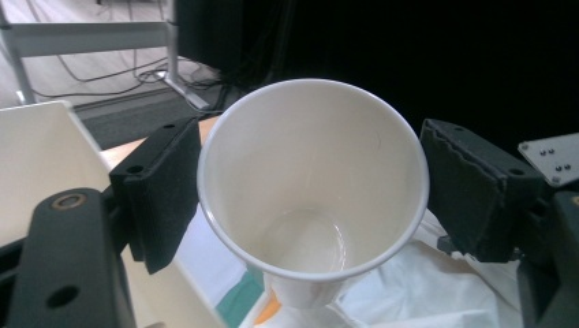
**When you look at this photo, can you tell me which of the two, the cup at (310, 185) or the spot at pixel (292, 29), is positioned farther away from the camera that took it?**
spot at pixel (292, 29)

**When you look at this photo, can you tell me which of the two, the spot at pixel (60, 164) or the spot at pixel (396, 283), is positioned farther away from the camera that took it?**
spot at pixel (396, 283)

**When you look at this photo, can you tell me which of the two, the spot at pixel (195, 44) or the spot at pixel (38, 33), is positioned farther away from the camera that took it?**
spot at pixel (195, 44)

